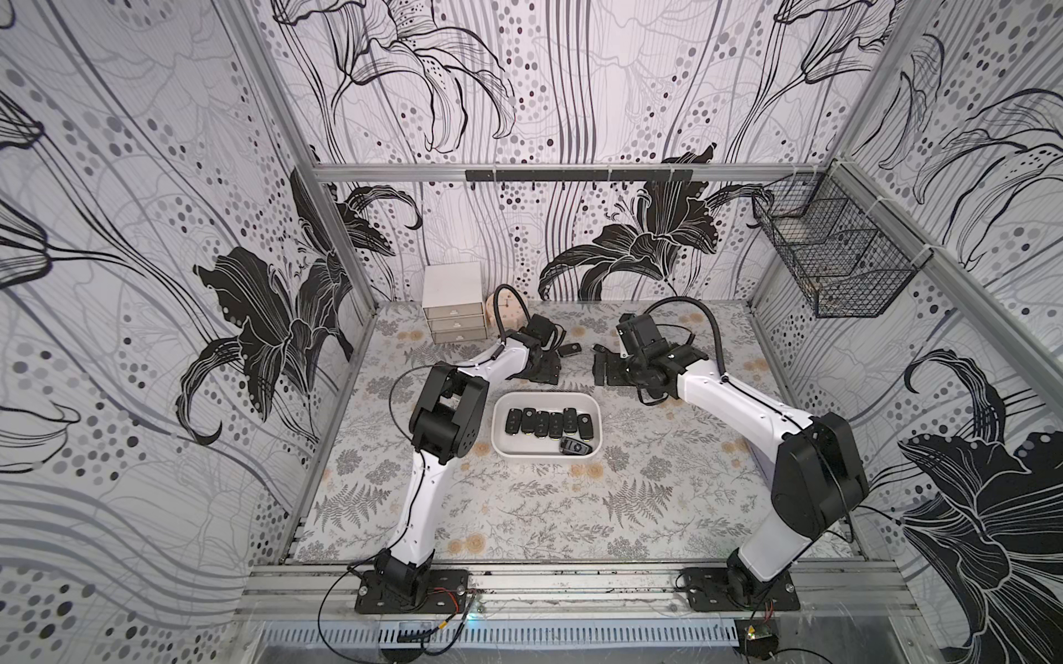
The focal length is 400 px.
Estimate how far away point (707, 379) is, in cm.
58.6
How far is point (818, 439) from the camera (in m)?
0.51
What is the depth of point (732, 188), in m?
0.99
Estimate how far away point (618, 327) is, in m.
0.72
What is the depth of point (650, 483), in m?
0.88
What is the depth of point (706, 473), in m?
0.90
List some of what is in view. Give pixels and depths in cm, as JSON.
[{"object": "silver black bmw key", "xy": [568, 444], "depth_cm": 92.6}, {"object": "white mini drawer cabinet", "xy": [452, 292], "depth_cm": 105.3}]
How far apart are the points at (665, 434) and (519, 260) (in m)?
0.61
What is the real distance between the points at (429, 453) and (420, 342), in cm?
58.6
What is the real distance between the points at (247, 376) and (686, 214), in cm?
105.1
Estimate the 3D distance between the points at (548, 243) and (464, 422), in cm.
66.7
